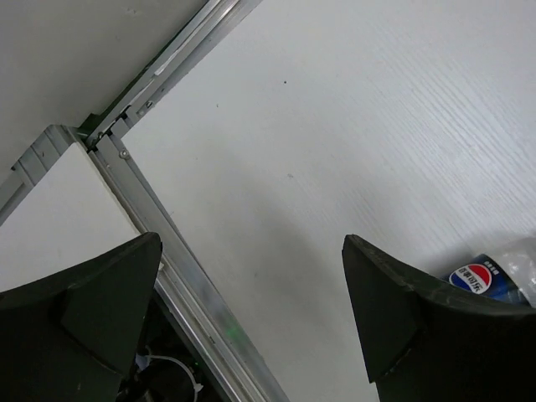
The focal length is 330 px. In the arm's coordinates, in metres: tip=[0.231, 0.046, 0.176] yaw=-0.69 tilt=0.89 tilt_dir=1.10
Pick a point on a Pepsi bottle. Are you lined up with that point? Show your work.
Pepsi bottle: at (501, 274)
Spot straight below the gripper: (305, 217)
Error right in the image ≈ 0.145 m
Error up in the image ≈ -0.034 m
Image right, in the arm's axes = (cos(yaw), sin(yaw)) = (cos(-0.69), sin(-0.69)) = (0.771, -0.637)
Image up, in the arm's axes = (-sin(yaw), cos(yaw)) = (0.637, 0.771)
Move = error right * image right + error up * image up = 0.145 * (0.771, -0.637) + (-0.034) * (0.637, 0.771) = (0.090, -0.119) m
Target = tip + move = (0.231, 0.046) + (0.090, -0.119) = (0.321, -0.073) m
Length of the move = sqrt(0.090^2 + (-0.119)^2) = 0.149 m
Lined up (within 0.02 m)? 0.149 >= 0.02, so no
